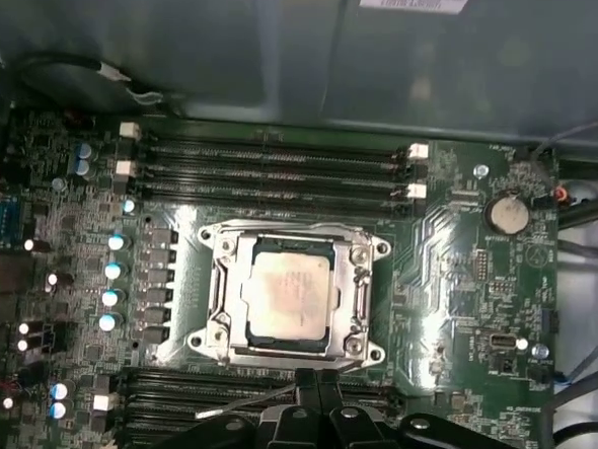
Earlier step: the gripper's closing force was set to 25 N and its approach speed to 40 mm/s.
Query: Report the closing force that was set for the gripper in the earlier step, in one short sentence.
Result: The gripper's closing force was set to 25 N.
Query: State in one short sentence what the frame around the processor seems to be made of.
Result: The frame seems to be made of metal.
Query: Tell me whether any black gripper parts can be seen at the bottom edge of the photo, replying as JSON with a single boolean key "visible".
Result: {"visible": true}
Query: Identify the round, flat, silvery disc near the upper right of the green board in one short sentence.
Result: It appears to be a coin cell battery.
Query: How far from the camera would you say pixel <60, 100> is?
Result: I'd say 20.0 cm.
